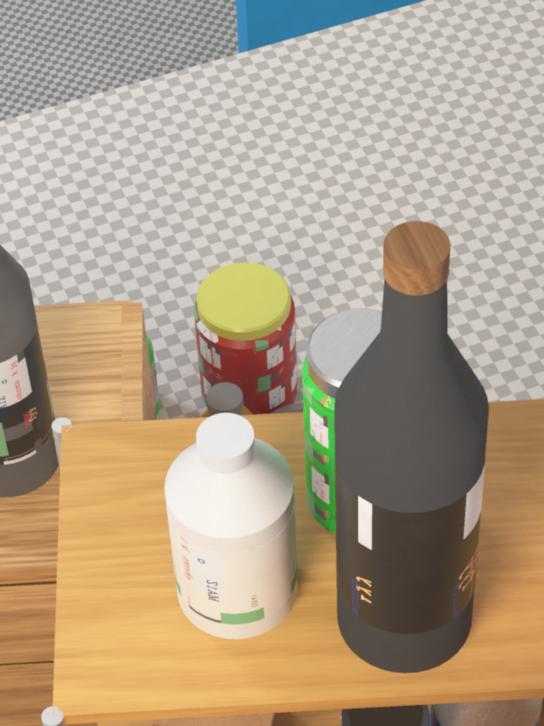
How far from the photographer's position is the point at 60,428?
1.211 meters

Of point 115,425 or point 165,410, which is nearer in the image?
point 115,425

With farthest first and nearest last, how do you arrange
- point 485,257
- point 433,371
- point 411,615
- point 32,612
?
point 485,257
point 32,612
point 411,615
point 433,371

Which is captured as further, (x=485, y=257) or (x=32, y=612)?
(x=485, y=257)

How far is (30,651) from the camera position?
1492mm

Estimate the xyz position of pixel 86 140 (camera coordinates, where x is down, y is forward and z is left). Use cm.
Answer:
(-23.0, 205.4, 19.2)

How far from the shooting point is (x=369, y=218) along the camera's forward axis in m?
1.968

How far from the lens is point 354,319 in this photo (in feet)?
3.527

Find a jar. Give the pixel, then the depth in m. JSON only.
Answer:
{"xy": [248, 335], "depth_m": 1.707}

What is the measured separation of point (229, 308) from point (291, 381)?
0.107 metres

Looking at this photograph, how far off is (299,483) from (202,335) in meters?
0.565

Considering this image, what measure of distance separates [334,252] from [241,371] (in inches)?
9.79

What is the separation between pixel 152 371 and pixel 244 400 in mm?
86

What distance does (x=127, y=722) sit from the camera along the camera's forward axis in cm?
133.8

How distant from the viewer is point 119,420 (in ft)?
4.978

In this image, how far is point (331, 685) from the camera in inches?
42.87

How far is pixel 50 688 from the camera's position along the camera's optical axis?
60.39 inches

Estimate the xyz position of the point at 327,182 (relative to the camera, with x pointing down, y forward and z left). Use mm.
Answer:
(-182, 2003, -56)
